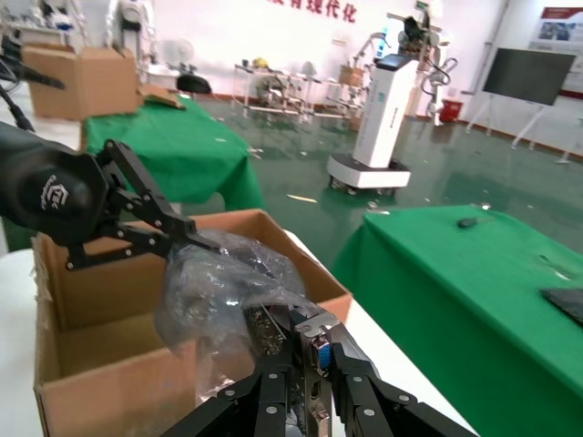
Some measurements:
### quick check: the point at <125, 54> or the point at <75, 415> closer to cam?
The point at <75, 415> is nearer.

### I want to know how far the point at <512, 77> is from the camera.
About 6.37 metres.

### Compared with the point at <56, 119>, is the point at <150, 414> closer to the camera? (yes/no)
Yes

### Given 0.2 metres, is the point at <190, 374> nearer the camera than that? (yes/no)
No

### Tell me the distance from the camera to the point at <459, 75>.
Roughly 6.95 metres.

